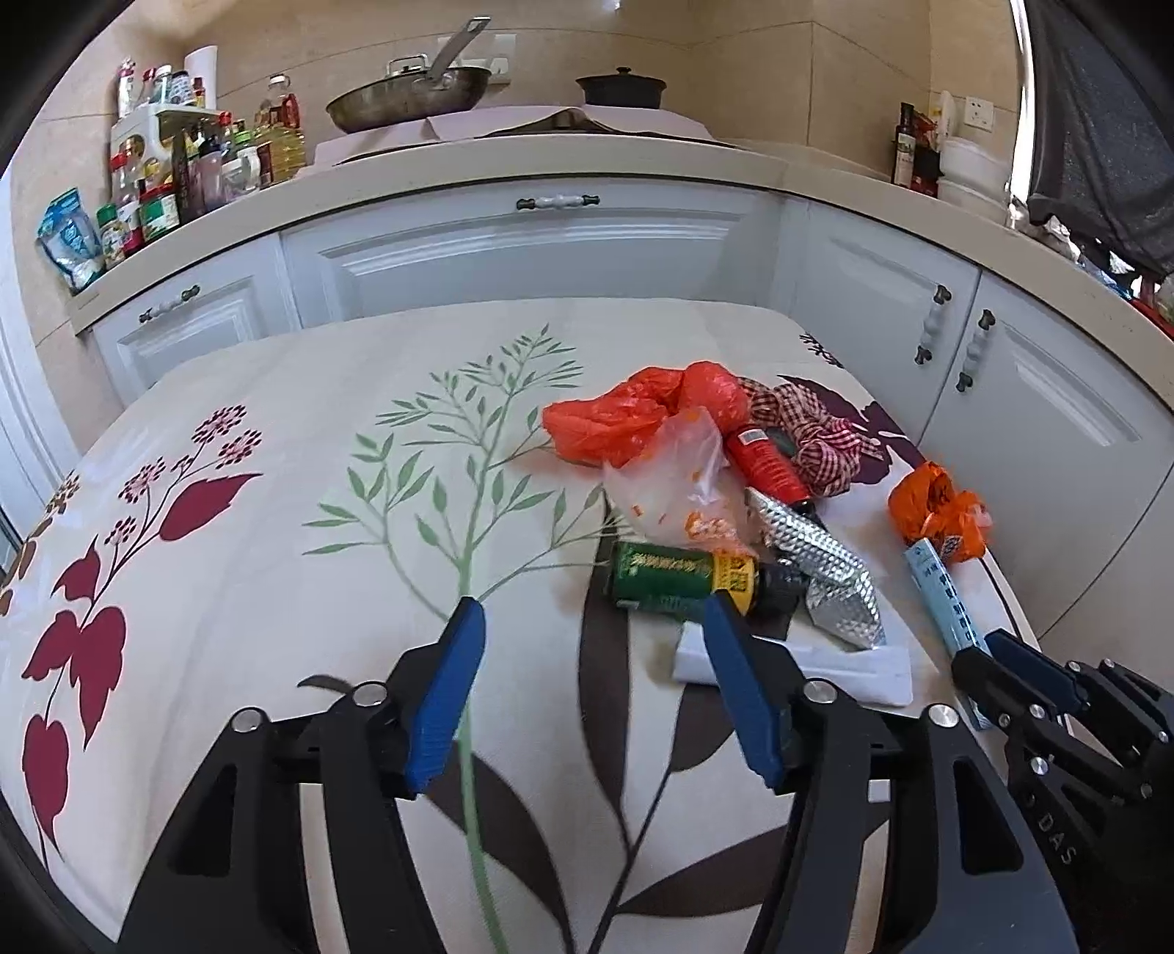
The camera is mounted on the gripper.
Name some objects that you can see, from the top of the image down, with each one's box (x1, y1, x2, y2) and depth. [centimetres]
red plastic bag: [678, 361, 751, 436], 20.2 cm
orange plastic bag: [542, 362, 750, 467], 19.5 cm
red plastic bag: [608, 366, 683, 415], 20.8 cm
red checkered cloth: [740, 378, 885, 497], 18.6 cm
red plastic bag: [542, 393, 669, 467], 19.5 cm
clear plastic bag: [603, 408, 751, 553], 15.6 cm
red bottle: [724, 425, 818, 520], 18.9 cm
orange plastic bag: [888, 461, 992, 564], 16.2 cm
silver foil packet: [747, 489, 886, 649], 14.7 cm

